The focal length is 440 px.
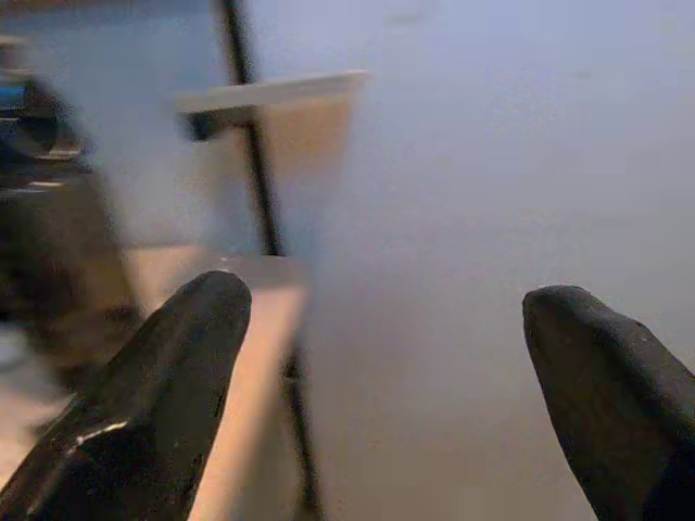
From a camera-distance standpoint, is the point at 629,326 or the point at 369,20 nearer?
the point at 629,326

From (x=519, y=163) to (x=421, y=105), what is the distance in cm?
12.6

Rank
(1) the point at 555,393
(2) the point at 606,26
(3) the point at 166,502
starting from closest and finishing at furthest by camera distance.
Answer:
(3) the point at 166,502 → (1) the point at 555,393 → (2) the point at 606,26

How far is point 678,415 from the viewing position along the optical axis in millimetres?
58

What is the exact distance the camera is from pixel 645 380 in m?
0.063

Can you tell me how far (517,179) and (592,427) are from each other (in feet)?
1.506

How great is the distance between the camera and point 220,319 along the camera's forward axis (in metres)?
0.083

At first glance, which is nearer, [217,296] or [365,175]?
[217,296]

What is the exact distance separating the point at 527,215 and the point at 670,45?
20.5 cm

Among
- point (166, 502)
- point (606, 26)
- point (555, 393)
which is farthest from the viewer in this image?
point (606, 26)

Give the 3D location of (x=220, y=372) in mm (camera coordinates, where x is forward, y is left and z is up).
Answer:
(81, 24, -21)

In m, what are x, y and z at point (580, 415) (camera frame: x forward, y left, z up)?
(0.076, -0.040, -0.027)

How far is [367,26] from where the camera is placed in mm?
425

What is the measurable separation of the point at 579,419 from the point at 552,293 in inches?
1.04

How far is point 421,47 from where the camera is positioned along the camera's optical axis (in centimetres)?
43.4

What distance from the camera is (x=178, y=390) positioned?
6.4 centimetres

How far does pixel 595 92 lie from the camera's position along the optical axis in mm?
446

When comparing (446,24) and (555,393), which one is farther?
(446,24)

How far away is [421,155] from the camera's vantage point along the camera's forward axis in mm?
486

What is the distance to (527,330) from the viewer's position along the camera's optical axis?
10.0 cm

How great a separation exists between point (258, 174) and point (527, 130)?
291 millimetres

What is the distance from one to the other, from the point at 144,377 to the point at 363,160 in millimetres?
448

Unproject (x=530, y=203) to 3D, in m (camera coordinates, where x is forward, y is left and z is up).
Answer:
(0.504, -0.205, 0.063)
